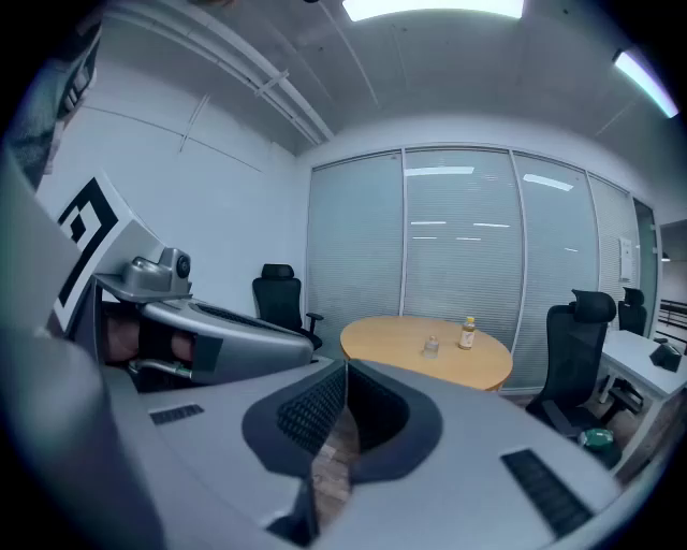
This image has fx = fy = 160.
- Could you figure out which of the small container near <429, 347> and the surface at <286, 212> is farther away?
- the surface at <286, 212>
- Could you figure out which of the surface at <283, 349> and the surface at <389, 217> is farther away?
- the surface at <389, 217>
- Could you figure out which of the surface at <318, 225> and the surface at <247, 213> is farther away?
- the surface at <318, 225>
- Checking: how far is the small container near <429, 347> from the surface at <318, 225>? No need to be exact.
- 1.6 m
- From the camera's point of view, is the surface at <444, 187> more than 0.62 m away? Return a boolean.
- true
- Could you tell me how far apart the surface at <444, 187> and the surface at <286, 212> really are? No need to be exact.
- 1.7 m
